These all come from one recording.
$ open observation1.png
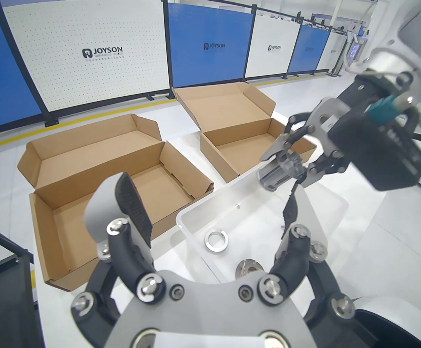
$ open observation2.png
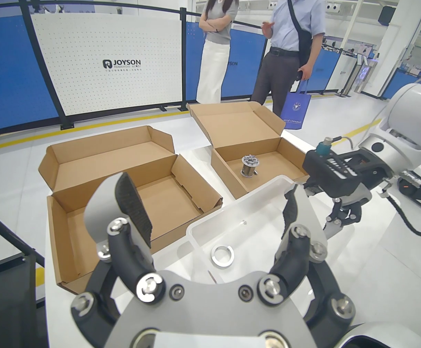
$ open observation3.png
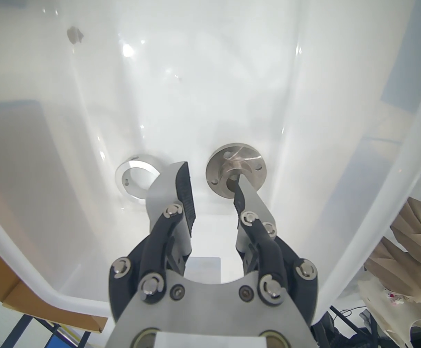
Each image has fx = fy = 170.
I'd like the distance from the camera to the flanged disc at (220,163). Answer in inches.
The camera is 6.1 inches from the flanged disc at (220,163).
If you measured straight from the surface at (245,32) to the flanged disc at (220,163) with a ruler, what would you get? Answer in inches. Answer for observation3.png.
About 3.9 inches apart.
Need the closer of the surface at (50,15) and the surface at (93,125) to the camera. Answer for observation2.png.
Looks like the surface at (50,15).
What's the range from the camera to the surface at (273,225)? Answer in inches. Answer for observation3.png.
3.4 inches or so.
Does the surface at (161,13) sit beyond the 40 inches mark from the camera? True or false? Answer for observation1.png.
True.
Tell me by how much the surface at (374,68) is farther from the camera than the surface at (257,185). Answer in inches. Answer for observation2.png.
Depth difference is 126.5 inches.
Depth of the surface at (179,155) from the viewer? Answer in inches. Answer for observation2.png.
That's 19.4 inches.
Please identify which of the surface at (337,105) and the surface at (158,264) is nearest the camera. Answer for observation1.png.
the surface at (337,105)
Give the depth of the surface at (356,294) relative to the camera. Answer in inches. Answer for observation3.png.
45.5 inches.
